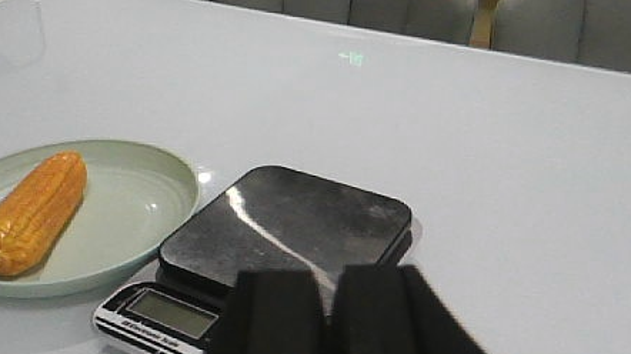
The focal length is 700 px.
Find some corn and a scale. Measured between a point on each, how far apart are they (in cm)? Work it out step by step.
Corn: pixel (19, 233), depth ≈ 47.2 cm
Scale: pixel (289, 219), depth ≈ 48.9 cm
Gap in the image plane ≈ 17.9 cm
Depth gap = 48.9 - 47.2 = 1.7 cm
Distance = √(gap in the image plane² + depth gap²) = √(17.9² + 1.7²) = 18.0 cm
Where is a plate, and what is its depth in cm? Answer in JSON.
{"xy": [142, 189], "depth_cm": 57.9}
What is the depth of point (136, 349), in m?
0.401
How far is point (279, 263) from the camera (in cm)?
44.6
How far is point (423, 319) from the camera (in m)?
0.098
